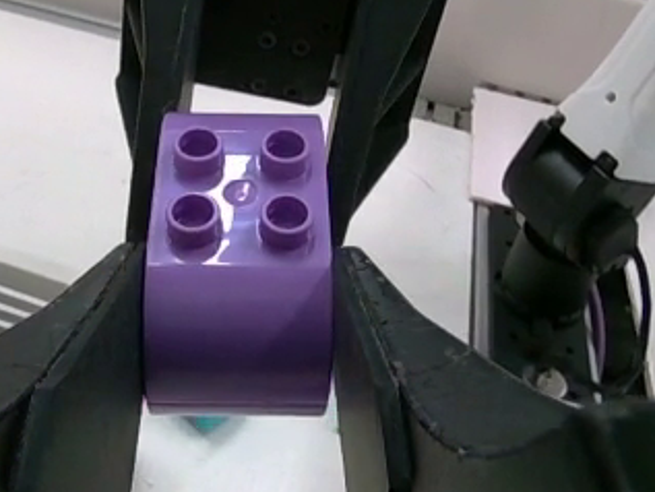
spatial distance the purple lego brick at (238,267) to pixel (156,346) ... 0.7 in
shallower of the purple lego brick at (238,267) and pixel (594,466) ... pixel (594,466)
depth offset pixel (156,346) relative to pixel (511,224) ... -21.5 in
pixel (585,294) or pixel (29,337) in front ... pixel (29,337)
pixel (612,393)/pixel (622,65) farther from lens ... pixel (612,393)
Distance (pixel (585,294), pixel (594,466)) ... 23.0 in
